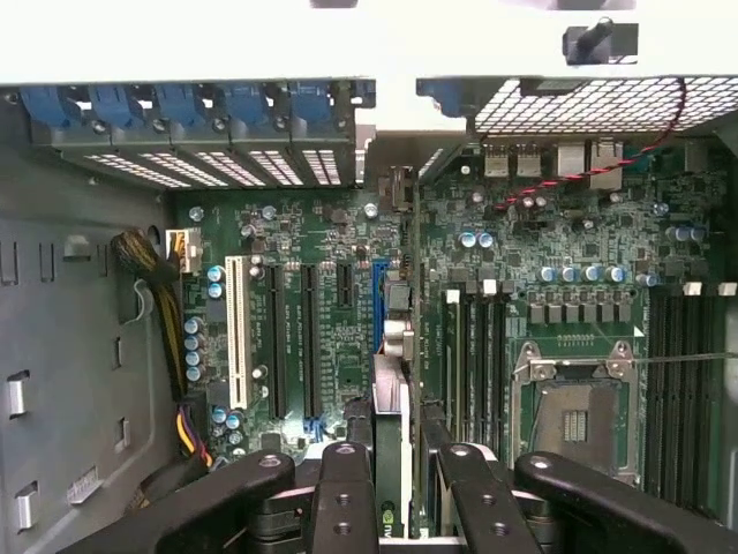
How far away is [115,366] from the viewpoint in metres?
0.206

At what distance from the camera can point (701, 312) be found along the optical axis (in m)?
0.267

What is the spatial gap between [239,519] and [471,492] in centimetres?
4.6

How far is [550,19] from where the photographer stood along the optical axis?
0.368 ft

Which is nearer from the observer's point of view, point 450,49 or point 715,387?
point 450,49

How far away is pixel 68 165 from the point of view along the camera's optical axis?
0.173m

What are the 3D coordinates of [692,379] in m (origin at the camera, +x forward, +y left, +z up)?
(0.270, -0.195, -0.058)

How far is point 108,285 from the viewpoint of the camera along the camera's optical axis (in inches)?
7.90

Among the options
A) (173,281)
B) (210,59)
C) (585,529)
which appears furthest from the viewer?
(173,281)

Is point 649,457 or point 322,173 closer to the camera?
point 322,173

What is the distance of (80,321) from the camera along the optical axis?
18.0 cm

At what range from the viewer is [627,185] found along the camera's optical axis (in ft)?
0.865

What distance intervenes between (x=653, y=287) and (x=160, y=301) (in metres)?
0.280

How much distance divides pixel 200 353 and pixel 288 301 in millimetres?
59

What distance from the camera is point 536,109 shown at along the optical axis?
0.186 m

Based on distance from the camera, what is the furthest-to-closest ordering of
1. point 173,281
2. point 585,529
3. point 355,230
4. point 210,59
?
point 355,230
point 173,281
point 210,59
point 585,529

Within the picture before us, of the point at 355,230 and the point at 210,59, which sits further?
the point at 355,230

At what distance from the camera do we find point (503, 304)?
0.852 feet

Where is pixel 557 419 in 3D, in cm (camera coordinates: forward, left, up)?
(26.9, -11.3, -8.2)

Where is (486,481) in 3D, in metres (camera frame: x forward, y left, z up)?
(0.092, -0.024, -0.041)

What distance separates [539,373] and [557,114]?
0.146 metres

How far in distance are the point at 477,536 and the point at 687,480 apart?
0.277 metres

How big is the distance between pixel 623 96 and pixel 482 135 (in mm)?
67
